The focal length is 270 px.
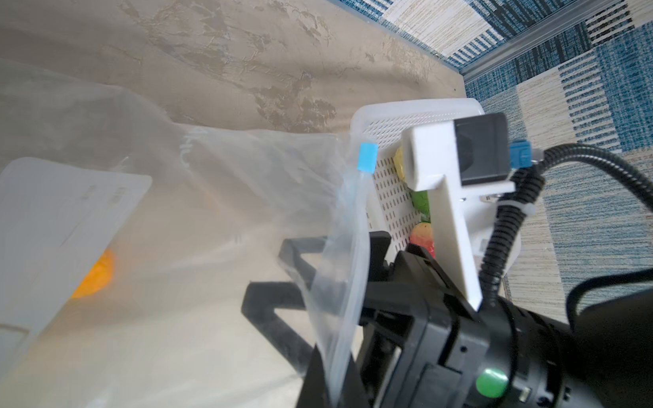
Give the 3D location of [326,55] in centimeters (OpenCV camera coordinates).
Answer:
(0.1, -21.6, 41.0)

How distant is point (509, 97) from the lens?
66.6cm

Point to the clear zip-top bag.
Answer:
(214, 214)

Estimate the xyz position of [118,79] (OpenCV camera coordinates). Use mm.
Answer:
(-190, -107, 247)

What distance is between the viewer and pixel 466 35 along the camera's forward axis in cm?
61.2

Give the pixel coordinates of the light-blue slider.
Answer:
[367, 162]

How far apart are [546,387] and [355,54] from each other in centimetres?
46.1

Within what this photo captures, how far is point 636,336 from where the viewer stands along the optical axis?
10.2 cm

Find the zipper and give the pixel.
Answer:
[352, 256]

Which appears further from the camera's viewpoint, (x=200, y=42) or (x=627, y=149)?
(x=627, y=149)

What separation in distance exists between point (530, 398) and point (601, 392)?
0.028 meters

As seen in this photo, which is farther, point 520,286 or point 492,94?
point 492,94

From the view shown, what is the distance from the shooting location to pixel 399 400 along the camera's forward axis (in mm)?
109

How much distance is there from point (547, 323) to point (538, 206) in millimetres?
616

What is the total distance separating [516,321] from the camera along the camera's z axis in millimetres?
138

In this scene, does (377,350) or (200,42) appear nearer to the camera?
(377,350)

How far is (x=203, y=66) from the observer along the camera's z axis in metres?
0.295

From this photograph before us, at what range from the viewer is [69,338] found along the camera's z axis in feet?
0.669

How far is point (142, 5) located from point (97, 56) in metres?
0.071

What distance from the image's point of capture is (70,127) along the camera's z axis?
0.222 meters
